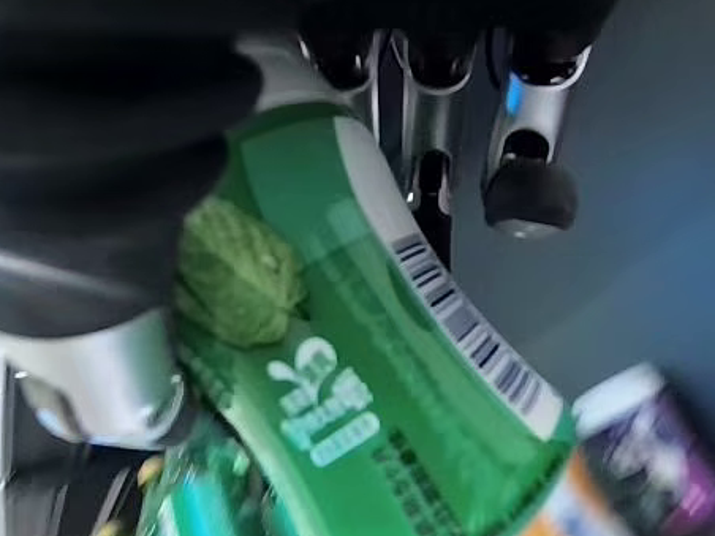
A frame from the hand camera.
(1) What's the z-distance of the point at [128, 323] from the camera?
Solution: ~6.8 centimetres
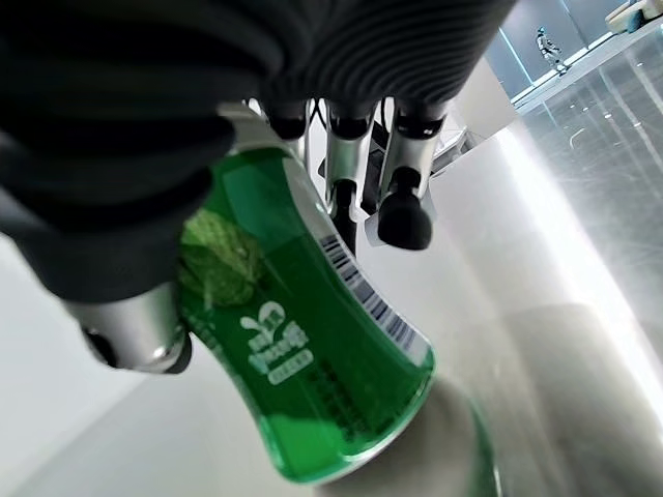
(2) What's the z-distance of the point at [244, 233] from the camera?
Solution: ~8.3 centimetres
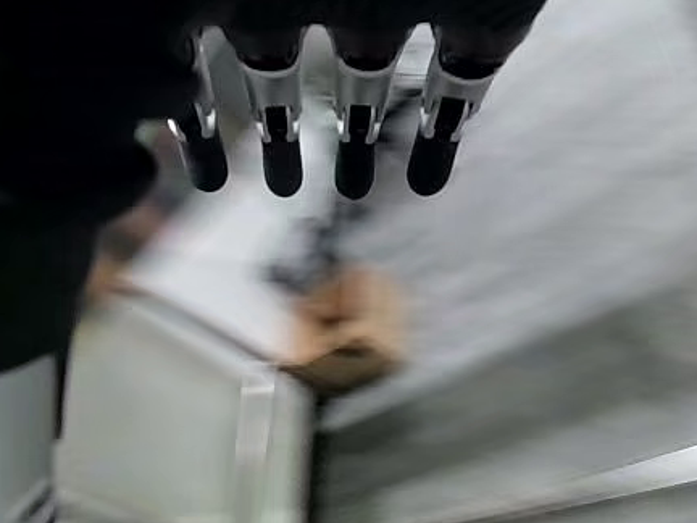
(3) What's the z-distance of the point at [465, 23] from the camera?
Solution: ~8.3 centimetres
